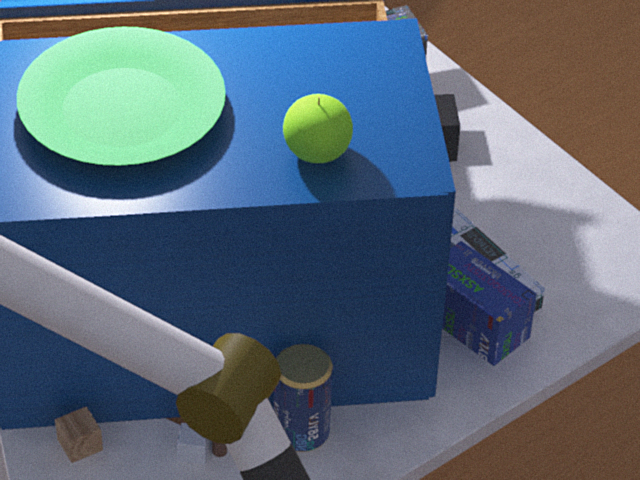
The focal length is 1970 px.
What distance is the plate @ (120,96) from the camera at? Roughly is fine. approx. 219 cm
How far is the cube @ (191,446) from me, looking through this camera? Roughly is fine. approx. 225 cm
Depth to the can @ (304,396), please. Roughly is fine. approx. 221 cm
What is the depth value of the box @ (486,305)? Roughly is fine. approx. 234 cm
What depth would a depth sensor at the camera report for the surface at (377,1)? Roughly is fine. approx. 238 cm
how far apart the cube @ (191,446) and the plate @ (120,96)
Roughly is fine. approx. 41 cm
